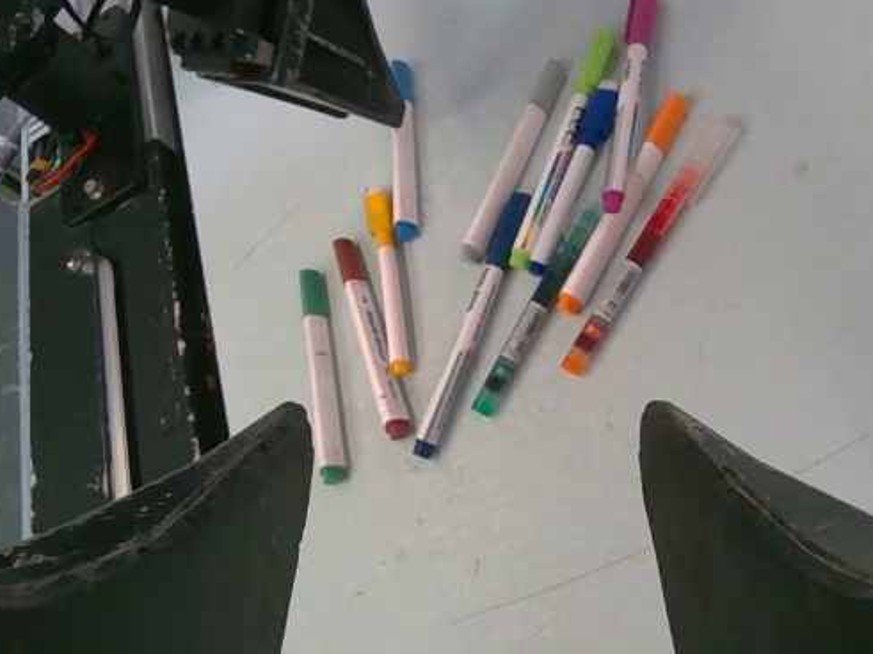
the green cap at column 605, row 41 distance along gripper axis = 11 inches.
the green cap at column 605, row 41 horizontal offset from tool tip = Right: 3 inches.
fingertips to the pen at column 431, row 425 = 9 inches.
